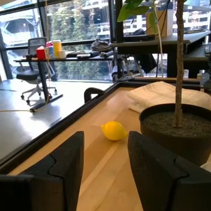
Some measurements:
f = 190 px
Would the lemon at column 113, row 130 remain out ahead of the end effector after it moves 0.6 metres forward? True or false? false
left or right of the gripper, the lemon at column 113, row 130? right
